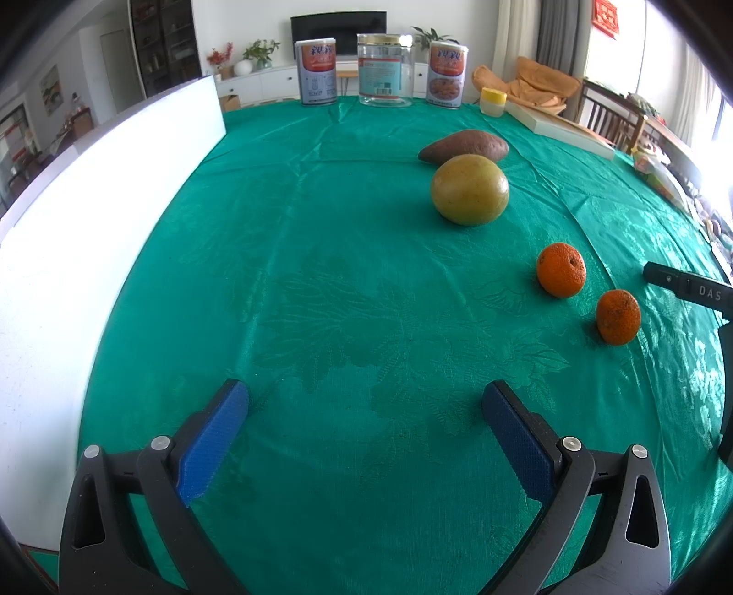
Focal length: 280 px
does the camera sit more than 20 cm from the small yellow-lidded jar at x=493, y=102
Yes

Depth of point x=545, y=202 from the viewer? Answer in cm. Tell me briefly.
Point x=545, y=202 appears at a camera distance of 20.5 cm.

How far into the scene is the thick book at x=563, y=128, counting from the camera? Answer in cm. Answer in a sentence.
Measured from the camera, the thick book at x=563, y=128 is 32.4 cm away.

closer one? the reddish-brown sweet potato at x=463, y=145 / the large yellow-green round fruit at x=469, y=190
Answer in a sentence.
Weighing the reddish-brown sweet potato at x=463, y=145 against the large yellow-green round fruit at x=469, y=190 for camera distance, the nearer is the large yellow-green round fruit.

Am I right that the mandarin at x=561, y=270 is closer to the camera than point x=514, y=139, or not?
Yes

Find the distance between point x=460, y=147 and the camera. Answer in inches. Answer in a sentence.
Seen from the camera, point x=460, y=147 lies at a depth of 8.1 in.

